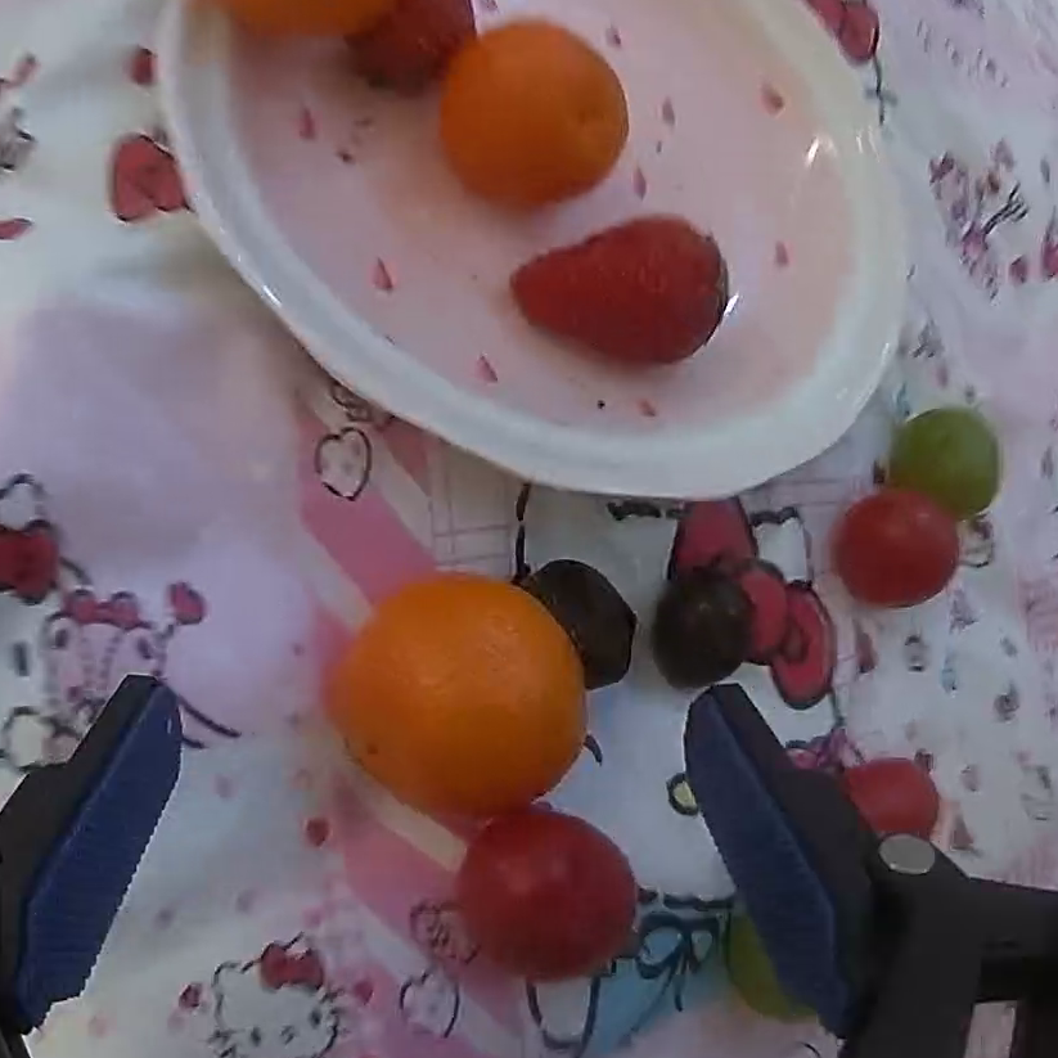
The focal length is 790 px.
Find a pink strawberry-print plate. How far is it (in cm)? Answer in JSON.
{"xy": [322, 183], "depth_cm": 16.7}
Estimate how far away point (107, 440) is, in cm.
13.5
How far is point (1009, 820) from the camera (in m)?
0.168
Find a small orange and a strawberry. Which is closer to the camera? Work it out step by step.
Small orange: pixel (458, 693), depth ≈ 12.3 cm
Strawberry: pixel (635, 293), depth ≈ 16.1 cm
Depths: 12.3 < 16.1
Closer: small orange
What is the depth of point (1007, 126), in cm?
23.1
